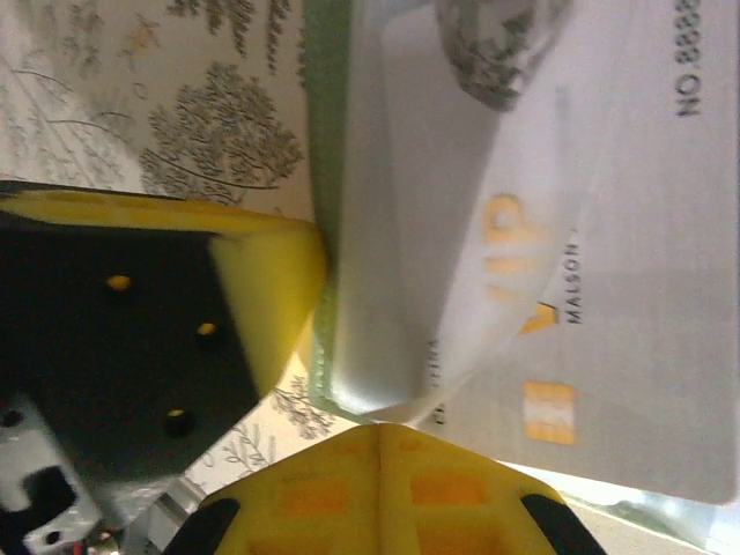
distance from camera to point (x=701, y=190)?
0.064 meters

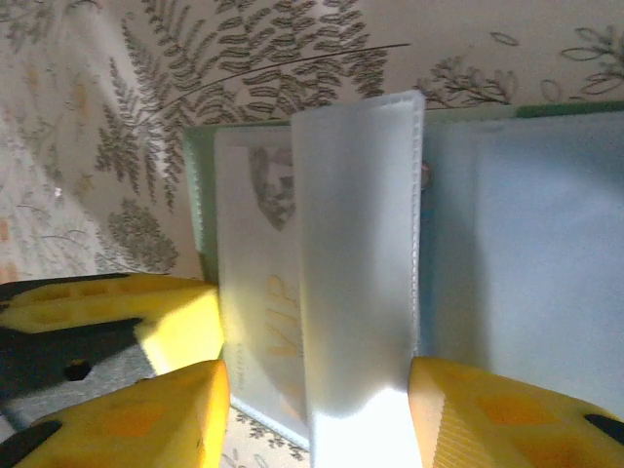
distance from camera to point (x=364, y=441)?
0.097 meters

